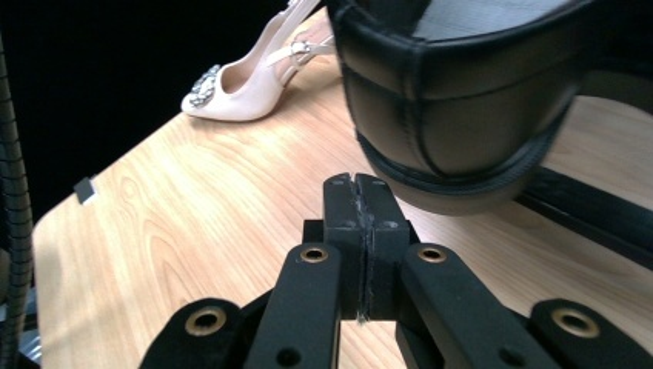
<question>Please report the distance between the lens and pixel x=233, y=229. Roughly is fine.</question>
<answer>That's 30 cm.</answer>
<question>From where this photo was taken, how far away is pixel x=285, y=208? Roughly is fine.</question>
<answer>I'd estimate 30 cm.</answer>
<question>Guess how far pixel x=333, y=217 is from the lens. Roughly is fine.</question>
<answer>Looks like 9 cm.</answer>
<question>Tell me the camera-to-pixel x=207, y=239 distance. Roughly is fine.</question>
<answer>Somewhere near 31 cm.</answer>
